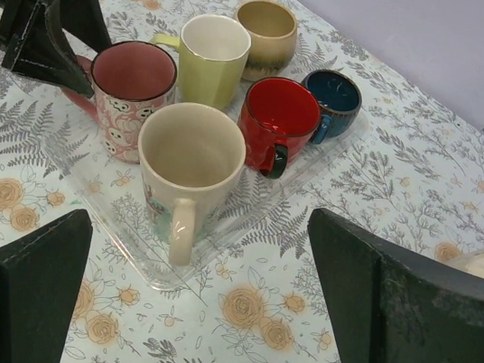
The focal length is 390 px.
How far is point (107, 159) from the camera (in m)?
0.477
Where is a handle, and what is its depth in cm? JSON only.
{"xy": [182, 218], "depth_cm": 30.9}
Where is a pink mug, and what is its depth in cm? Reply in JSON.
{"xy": [132, 69], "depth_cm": 41.5}
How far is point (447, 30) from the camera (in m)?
0.562
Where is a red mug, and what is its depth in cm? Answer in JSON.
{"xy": [275, 100], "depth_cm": 48.6}
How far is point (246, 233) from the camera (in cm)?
44.8
